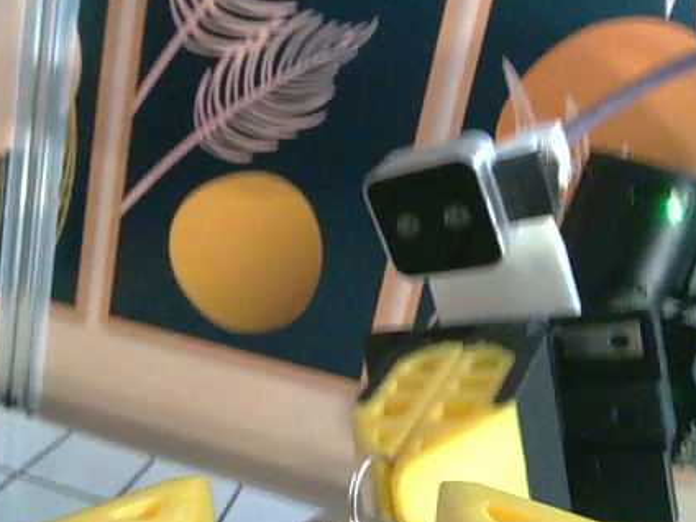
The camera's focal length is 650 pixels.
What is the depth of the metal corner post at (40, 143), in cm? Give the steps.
True size: about 5.5 cm
Endpoints: (14, 141), (66, 145)
Size in pixels = sqrt((66 - 14)^2 + (145 - 141)^2) = 52 px
Distance = focal length * true size / size in pixels = 650 * 5.5 / 52 = 68.8 cm
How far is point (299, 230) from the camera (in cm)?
70.8
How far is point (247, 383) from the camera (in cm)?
75.4
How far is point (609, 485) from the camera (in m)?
0.202
